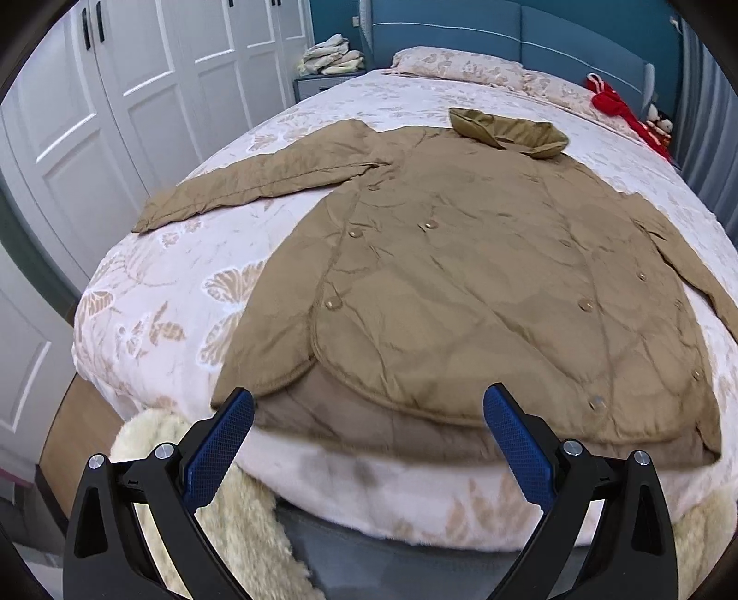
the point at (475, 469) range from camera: 16 centimeters.
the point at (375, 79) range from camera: 96 centimeters.
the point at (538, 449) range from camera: 6 centimeters.
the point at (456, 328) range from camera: 18 centimeters.
